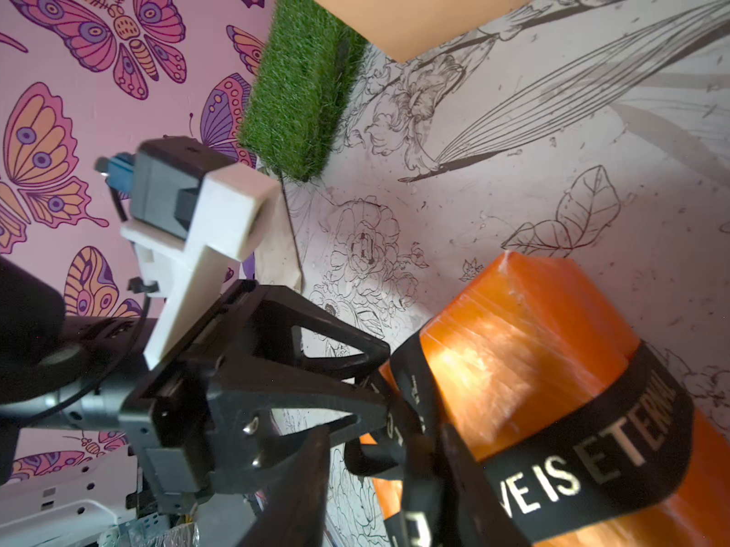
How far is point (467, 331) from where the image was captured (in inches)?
4.85

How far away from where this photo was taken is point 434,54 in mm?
254

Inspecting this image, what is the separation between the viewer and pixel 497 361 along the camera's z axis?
113 millimetres

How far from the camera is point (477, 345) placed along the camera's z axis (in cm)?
11.9

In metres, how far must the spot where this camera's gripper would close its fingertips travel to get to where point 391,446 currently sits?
0.06

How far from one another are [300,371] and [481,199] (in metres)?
0.16

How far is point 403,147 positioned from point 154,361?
0.23 m

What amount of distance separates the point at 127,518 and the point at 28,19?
0.61 meters

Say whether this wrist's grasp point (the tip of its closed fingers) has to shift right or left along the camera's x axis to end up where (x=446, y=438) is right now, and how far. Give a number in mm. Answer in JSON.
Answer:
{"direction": "right", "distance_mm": 17}

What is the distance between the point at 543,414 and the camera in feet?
0.33

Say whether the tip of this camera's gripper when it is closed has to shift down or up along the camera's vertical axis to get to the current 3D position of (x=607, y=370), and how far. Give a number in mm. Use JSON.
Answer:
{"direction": "up", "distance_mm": 20}

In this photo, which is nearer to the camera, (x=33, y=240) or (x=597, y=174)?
(x=597, y=174)

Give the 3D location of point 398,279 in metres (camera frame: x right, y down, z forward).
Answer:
(0.031, 0.004, 0.272)

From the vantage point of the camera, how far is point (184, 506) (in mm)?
142

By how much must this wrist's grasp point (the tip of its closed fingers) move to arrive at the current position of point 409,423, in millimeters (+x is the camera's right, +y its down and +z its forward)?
(15, 15, 45)

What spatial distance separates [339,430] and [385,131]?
25.1 centimetres

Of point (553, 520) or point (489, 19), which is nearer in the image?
point (553, 520)

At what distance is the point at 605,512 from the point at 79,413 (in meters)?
0.21

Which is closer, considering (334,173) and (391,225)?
(391,225)

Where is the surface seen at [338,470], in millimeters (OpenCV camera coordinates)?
(-27, 191, 326)

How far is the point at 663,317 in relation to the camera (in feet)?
0.45

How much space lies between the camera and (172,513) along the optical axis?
0.14 metres

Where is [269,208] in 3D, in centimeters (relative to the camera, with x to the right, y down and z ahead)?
(-4.2, -2.7, 14.1)

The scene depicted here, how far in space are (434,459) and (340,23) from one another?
0.37 m

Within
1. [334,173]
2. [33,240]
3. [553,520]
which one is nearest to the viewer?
[553,520]

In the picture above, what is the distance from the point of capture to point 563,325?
0.10 metres

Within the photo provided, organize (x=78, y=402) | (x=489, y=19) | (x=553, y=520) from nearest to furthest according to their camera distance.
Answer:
1. (x=553, y=520)
2. (x=78, y=402)
3. (x=489, y=19)
